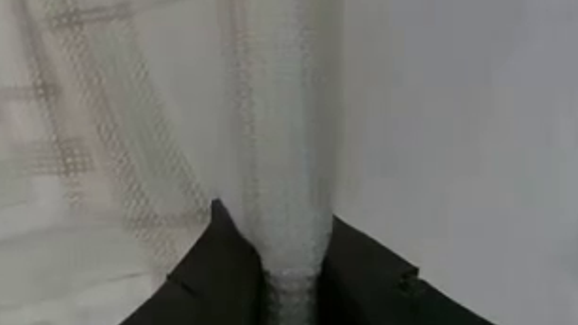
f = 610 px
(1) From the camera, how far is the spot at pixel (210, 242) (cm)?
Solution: The spot at pixel (210, 242) sits about 8.5 cm away.
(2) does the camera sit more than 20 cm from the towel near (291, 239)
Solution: no
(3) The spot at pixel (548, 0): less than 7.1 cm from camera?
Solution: no
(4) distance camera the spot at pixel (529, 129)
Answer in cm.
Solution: 18.5 cm, roughly.
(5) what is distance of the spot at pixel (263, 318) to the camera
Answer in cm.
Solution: Estimated at 8.3 cm.
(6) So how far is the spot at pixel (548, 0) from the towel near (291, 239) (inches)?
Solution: That's roughly 5.1 in.
